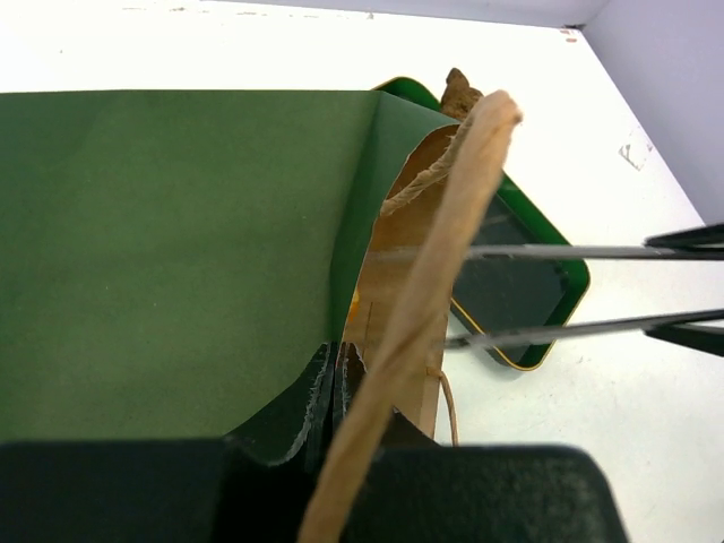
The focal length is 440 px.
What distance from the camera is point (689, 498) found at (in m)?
0.445

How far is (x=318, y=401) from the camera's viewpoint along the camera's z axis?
94mm

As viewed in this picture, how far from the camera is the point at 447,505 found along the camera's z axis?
31mm

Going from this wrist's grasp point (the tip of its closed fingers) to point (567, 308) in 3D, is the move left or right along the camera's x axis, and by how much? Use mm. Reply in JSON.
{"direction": "right", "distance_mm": 214}

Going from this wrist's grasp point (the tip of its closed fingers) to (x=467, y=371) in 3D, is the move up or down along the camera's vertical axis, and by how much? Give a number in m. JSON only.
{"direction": "down", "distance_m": 0.063}

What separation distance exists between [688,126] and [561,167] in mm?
307

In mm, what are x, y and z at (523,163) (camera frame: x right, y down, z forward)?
(194, -141, 554)

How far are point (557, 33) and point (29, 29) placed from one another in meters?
0.733

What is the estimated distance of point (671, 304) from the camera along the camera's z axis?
1.847ft

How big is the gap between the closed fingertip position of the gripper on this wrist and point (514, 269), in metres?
0.362

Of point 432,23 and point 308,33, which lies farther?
point 432,23

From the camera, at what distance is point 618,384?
0.469 meters

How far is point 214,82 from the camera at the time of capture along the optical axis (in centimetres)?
41.5

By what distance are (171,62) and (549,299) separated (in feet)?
1.455

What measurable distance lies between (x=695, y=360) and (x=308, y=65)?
577 mm

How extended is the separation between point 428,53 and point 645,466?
535mm

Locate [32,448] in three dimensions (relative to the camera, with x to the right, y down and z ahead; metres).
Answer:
(-0.026, 0.013, 0.033)

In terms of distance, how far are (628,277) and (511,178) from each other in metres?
0.195

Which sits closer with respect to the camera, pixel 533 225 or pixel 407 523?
pixel 407 523

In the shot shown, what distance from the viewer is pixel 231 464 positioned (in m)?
0.034

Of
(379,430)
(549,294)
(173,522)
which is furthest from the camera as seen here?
(549,294)

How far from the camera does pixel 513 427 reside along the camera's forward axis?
39.6 cm

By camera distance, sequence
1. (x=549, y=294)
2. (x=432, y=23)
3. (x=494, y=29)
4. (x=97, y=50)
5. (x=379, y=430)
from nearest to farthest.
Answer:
(x=379, y=430), (x=97, y=50), (x=549, y=294), (x=432, y=23), (x=494, y=29)

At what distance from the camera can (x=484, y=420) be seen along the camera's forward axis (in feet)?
1.270

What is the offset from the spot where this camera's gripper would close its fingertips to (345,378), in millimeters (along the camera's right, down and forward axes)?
(2, 1, -40)

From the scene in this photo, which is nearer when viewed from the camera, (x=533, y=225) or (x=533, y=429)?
(x=533, y=429)

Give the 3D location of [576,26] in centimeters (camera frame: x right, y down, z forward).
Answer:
(37.8, -45.4, 79.6)
